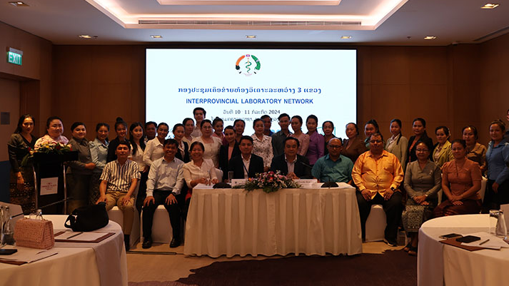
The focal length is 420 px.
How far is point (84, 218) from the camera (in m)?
2.672
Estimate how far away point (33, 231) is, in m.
2.293
